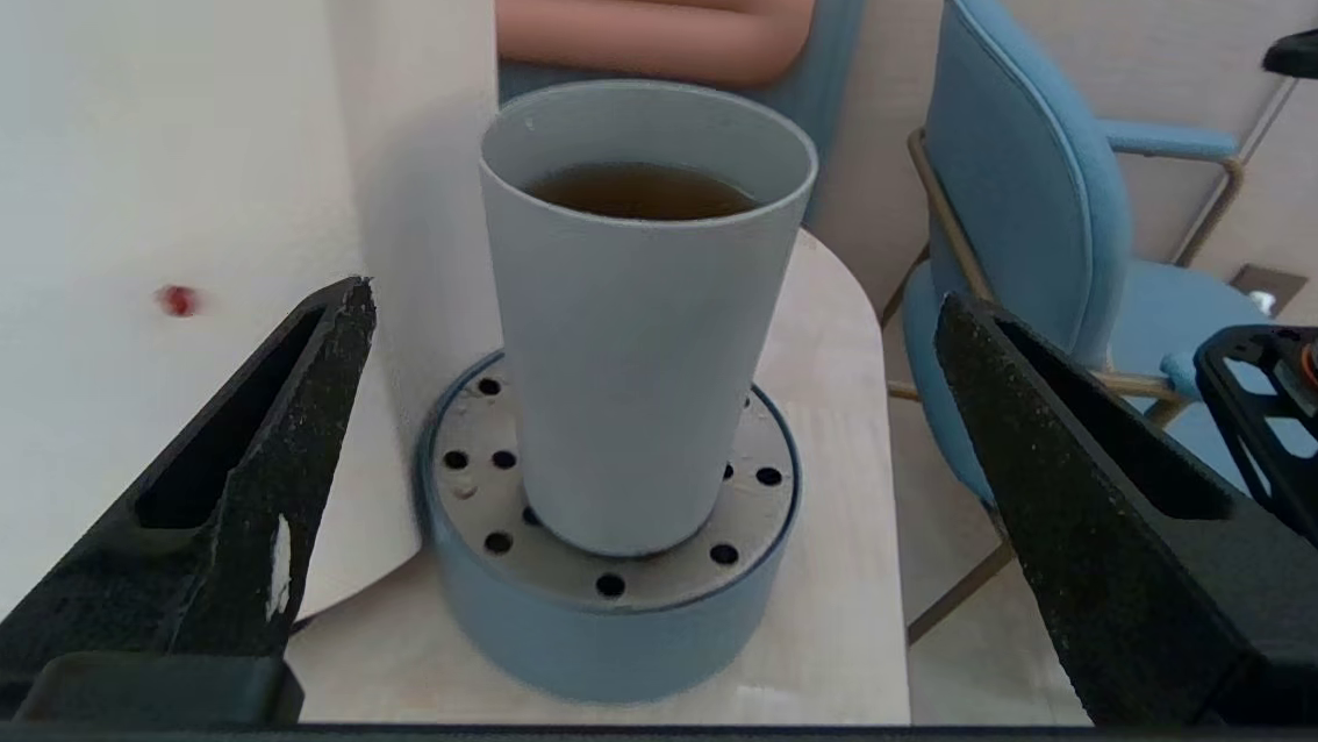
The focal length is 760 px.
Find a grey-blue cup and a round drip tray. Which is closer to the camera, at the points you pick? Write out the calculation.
Grey-blue cup: at (635, 298), depth ≈ 17.1 cm
Round drip tray: at (609, 627), depth ≈ 23.3 cm
Compare the depths: 17.1 < 23.3
Closer to the camera: grey-blue cup
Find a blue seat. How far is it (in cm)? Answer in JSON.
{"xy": [1017, 150], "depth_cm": 65.6}
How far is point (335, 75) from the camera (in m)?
0.175
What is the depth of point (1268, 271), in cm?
113.8
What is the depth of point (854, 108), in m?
1.088
